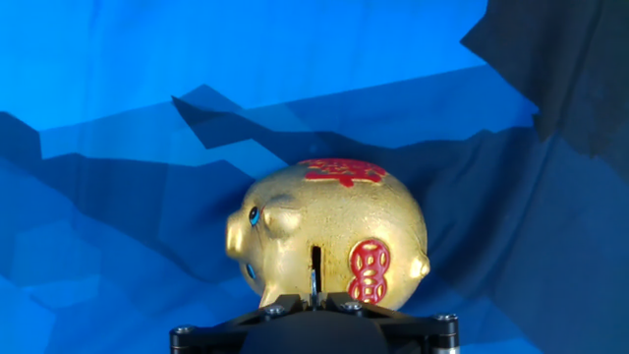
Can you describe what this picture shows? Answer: A gold piggy bank with red decorations lies on blue patterned fabric, and a black gripper holds a thin silvery object at its slot.
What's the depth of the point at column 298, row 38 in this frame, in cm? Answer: 35.4 cm.
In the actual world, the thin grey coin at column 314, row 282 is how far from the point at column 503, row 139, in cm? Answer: 22.0 cm.
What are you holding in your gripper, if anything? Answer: A thin silvery object, probably a coin seen edge-on
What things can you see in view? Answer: Gold piggy bank, thin silvery object, blue patterned fabric, black gripper
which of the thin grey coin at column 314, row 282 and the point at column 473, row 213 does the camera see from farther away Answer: The point at column 473, row 213.
